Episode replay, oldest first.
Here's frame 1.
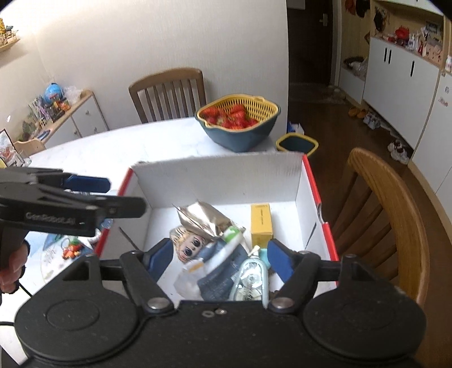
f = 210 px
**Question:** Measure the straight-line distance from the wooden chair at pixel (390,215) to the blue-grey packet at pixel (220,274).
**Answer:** 14.7 in

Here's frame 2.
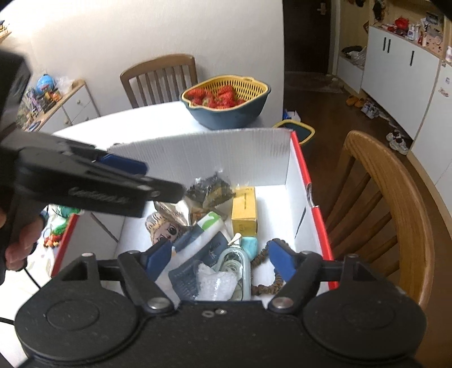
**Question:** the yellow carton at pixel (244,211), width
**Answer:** 1.2 in

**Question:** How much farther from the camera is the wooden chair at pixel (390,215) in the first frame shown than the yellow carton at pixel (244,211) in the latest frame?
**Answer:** 3.2 in

